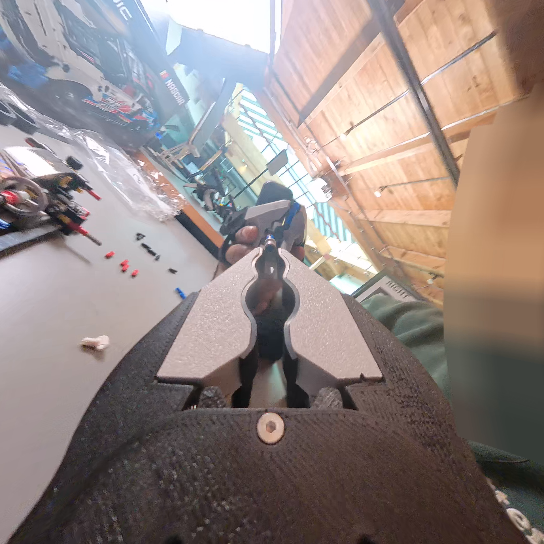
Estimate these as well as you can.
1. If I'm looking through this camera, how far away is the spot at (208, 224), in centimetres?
I'd estimate 72.6 cm.
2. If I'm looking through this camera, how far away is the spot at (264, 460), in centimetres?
I'd estimate 4.5 cm.
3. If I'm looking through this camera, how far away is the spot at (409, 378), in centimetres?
I'd estimate 6.4 cm.
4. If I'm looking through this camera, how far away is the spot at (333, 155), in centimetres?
I'd estimate 494.3 cm.
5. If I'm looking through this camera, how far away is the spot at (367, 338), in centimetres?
I'd estimate 7.6 cm.
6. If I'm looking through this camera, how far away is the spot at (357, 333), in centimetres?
I'd estimate 7.8 cm.
